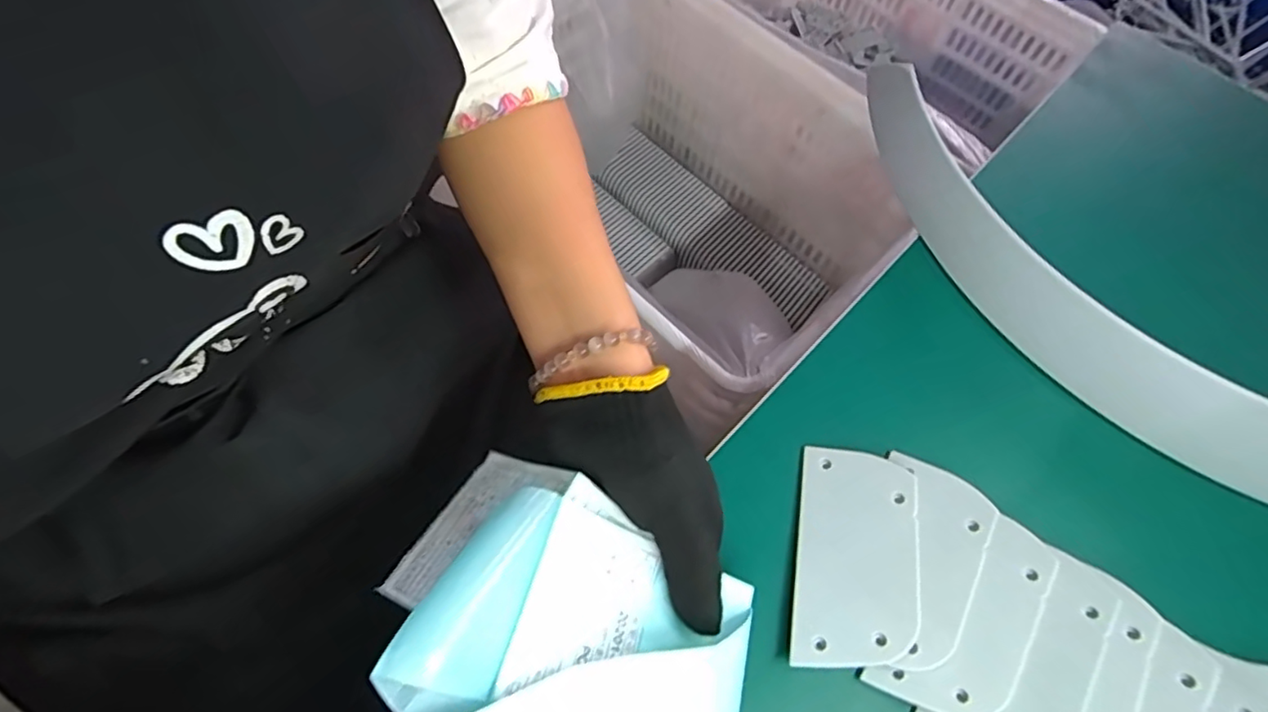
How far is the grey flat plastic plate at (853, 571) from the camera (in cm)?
34.1
